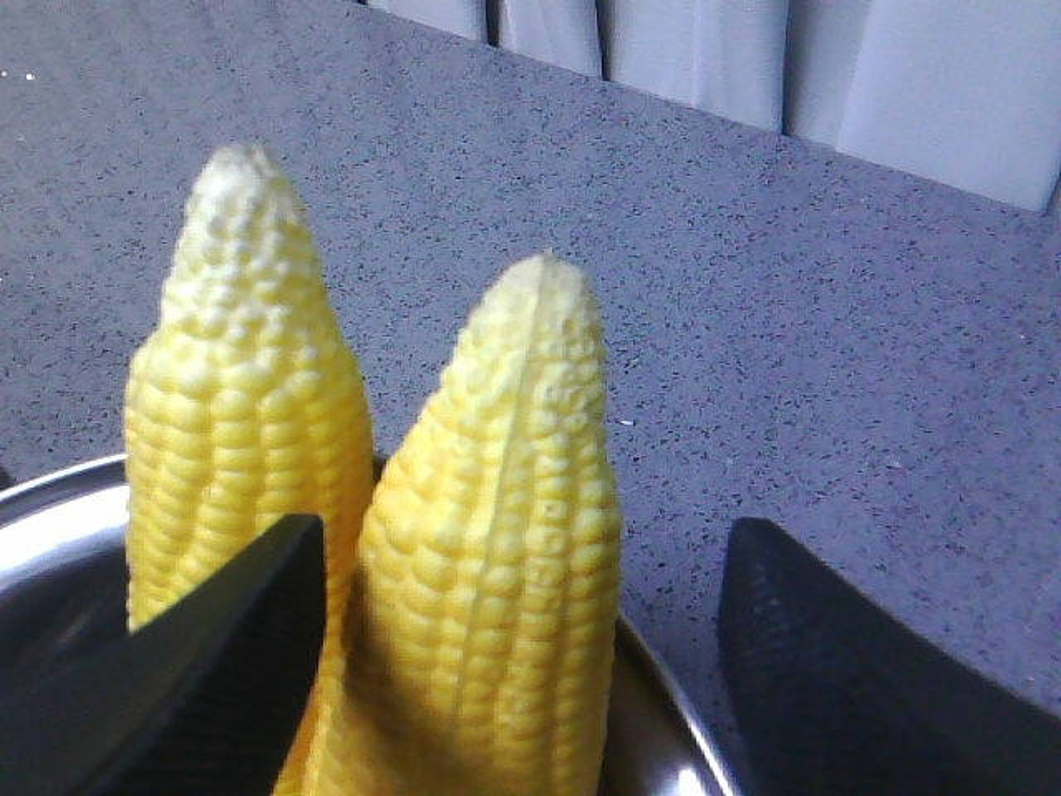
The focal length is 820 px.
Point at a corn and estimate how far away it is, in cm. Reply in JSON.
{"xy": [249, 430], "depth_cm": 13.6}
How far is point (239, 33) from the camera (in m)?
0.62
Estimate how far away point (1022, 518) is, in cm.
30.8
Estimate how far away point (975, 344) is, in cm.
36.0
